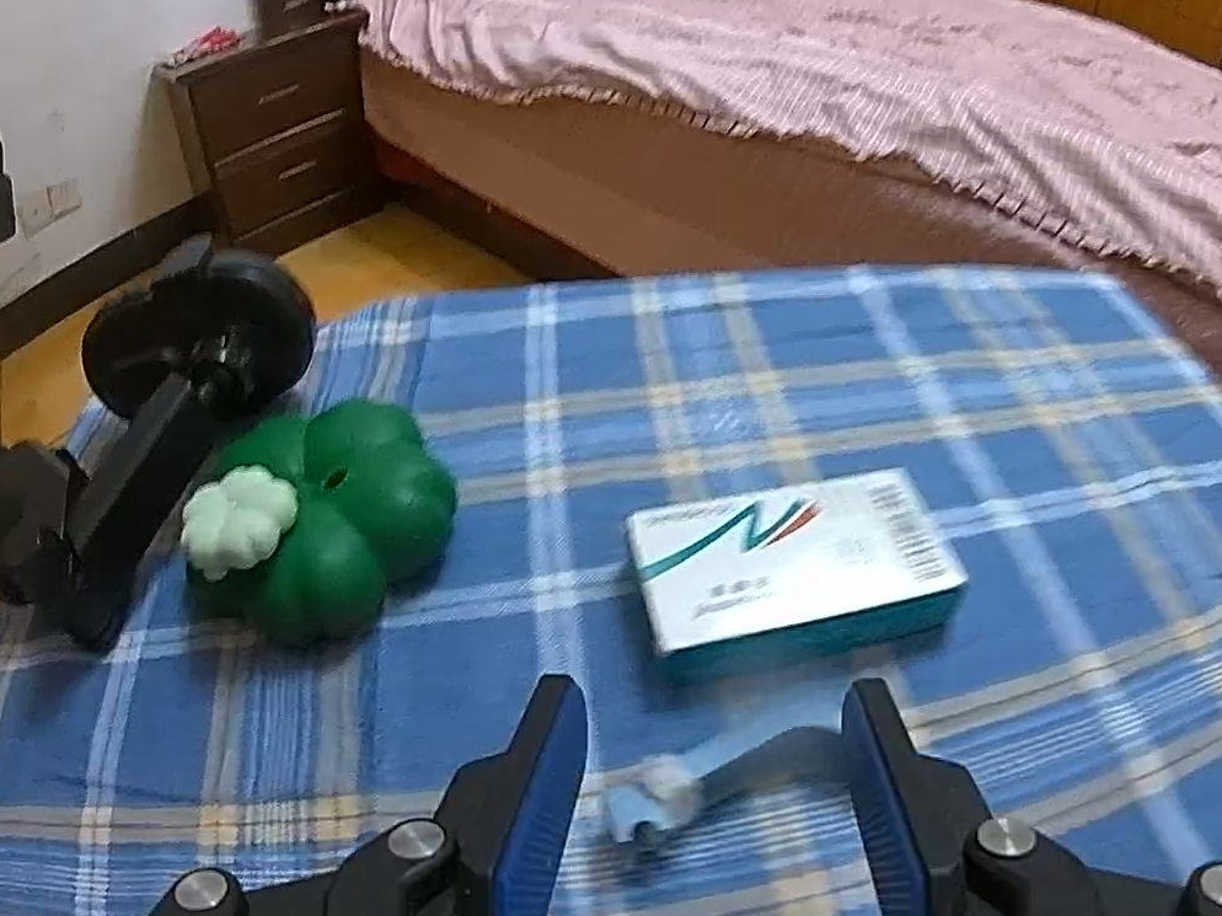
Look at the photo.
Let me know the length of the box @ (x=845, y=562). Use m. A rough figure will do. Number only.
0.09
I want to know how far the green toy is from the camera. Use m. A rough figure will do. Number only.
0.21
Can you tell how far the box @ (x=845, y=562) is from the camera, in m? A rough figure will do. Number only.
0.21
